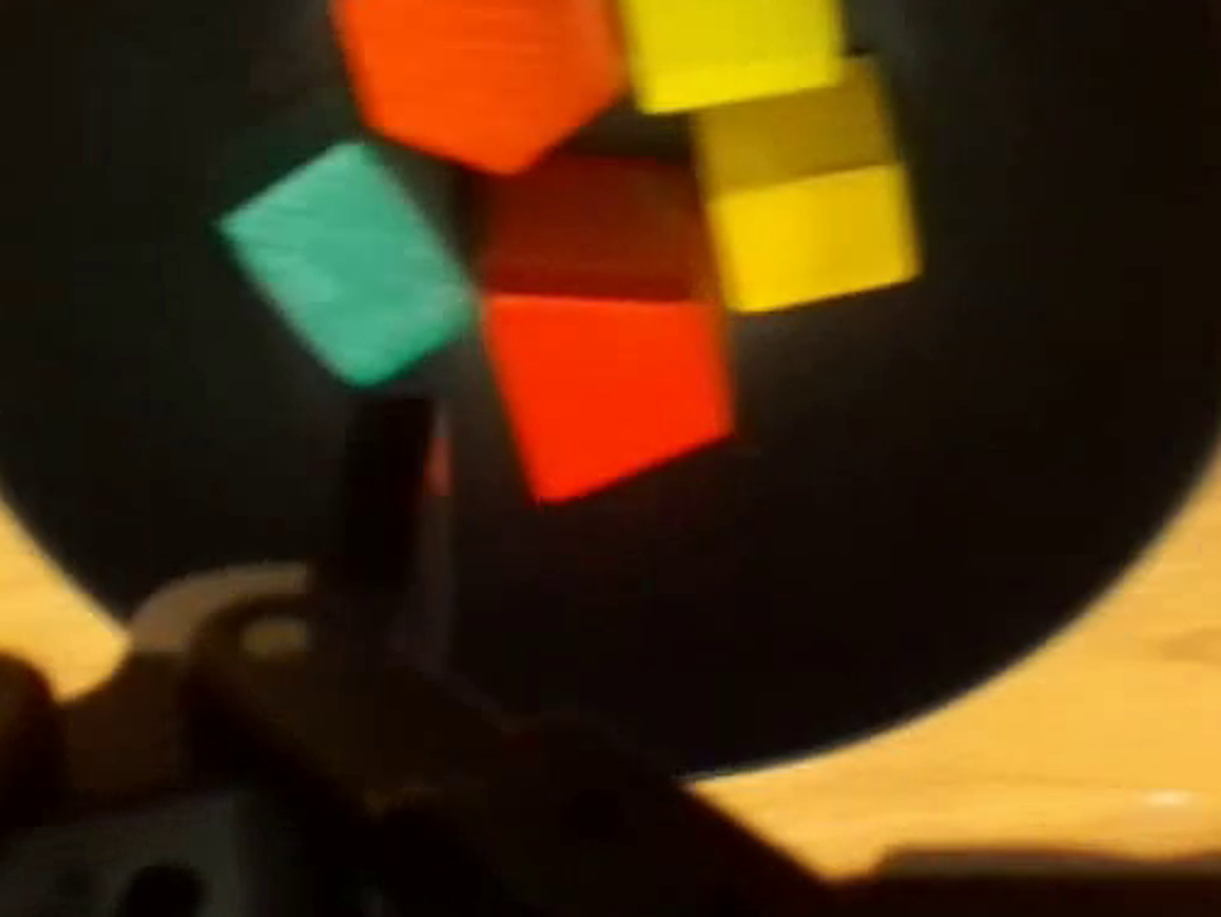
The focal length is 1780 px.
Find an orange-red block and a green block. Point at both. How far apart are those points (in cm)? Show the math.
Orange-red block: pixel (477, 42), depth ~ 24.3 cm
Green block: pixel (351, 261), depth ~ 25.6 cm
Gap in the image plane ~ 3.5 cm
Depth gap = 25.6 - 24.3 = 1.3 cm
Straight-line distance = sqrt(gap in the image plane**2 + depth gap**2) = sqrt(3.5**2 + 1.3**2) = 3.7 cm
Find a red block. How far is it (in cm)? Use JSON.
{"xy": [611, 385], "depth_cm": 25.5}
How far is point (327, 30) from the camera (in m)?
0.271
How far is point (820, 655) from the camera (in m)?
0.270
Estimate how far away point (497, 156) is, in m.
0.253
